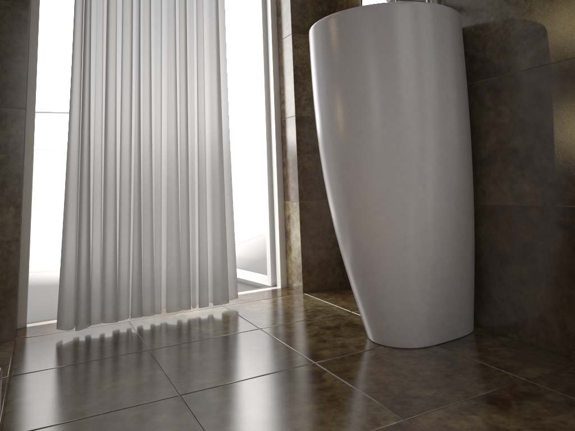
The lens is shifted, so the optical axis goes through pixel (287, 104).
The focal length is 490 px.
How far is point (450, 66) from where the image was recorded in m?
1.30

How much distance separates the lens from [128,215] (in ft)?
5.34

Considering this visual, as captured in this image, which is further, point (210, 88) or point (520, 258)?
point (210, 88)

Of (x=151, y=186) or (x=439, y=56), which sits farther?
(x=151, y=186)

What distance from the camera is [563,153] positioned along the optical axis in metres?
1.20

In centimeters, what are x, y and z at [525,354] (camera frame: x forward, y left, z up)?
(119, -58, -62)

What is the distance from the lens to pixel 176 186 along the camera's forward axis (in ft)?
5.62

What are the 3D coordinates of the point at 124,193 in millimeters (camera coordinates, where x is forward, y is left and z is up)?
(1632, 547, -301)

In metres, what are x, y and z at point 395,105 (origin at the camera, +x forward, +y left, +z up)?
(1.24, -0.28, 0.00)

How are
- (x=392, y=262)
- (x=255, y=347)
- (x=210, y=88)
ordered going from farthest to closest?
(x=210, y=88) → (x=255, y=347) → (x=392, y=262)

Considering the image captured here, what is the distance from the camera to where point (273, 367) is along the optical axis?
1173mm

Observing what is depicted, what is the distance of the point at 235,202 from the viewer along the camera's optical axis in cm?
239

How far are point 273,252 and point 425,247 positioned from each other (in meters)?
1.01

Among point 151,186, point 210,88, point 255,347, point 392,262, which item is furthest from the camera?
point 210,88

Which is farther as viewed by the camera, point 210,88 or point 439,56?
point 210,88

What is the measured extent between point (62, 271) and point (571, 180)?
1467 millimetres

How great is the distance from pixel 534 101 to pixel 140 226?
4.17 feet

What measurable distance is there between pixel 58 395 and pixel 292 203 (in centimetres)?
112

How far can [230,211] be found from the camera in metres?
1.83

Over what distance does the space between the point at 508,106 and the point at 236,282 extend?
113 cm

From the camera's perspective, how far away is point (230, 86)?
2499 millimetres

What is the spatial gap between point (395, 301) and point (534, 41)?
30.4 inches

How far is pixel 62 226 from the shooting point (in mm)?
3775
